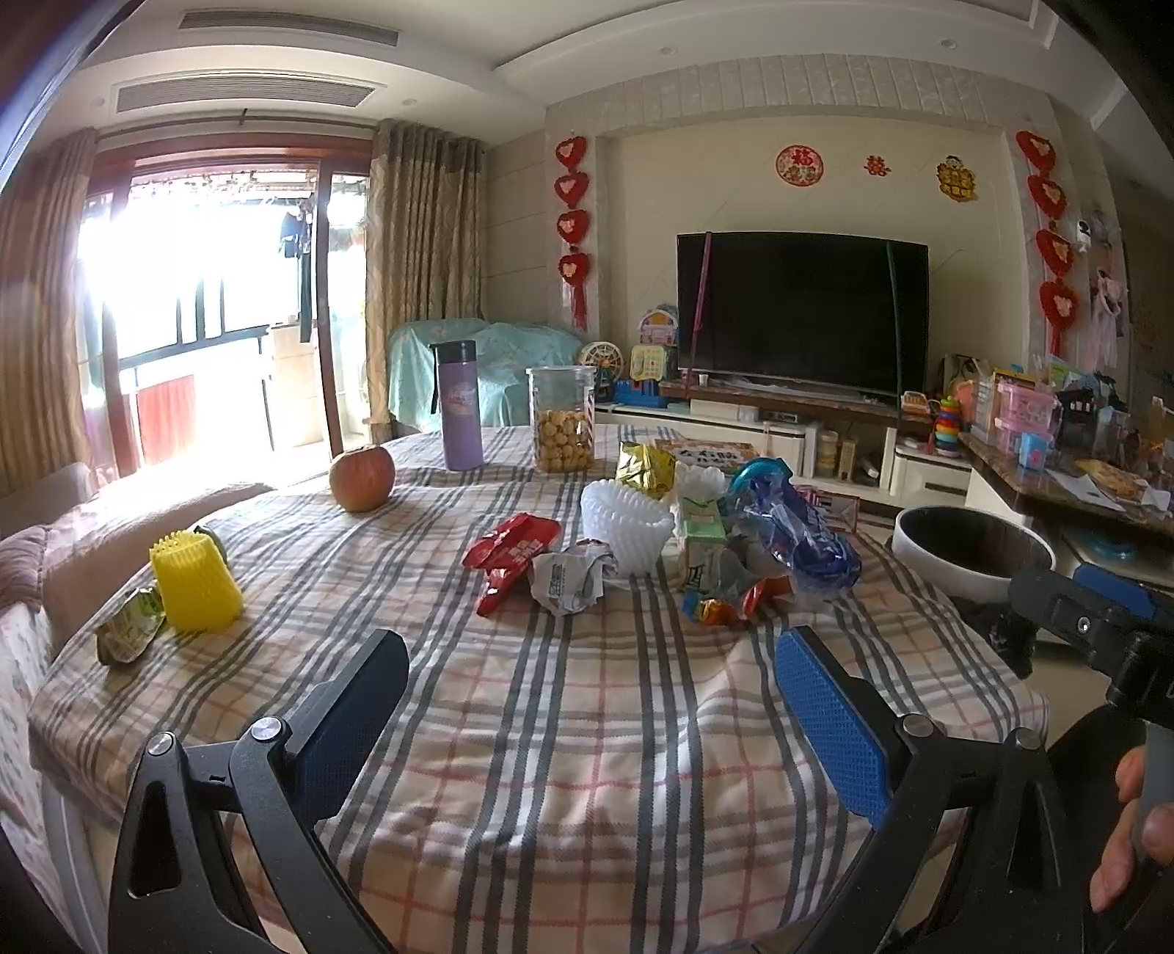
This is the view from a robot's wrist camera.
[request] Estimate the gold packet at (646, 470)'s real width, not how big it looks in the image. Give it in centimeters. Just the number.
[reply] 5.2
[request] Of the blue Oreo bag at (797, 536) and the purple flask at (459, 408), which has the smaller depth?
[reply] blue Oreo bag
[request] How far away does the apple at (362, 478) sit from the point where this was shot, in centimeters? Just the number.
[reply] 51.6
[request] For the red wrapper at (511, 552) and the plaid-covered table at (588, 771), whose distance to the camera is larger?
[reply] red wrapper
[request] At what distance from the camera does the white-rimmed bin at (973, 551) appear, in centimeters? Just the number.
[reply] 41.3
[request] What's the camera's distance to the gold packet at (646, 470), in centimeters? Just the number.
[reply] 38.7
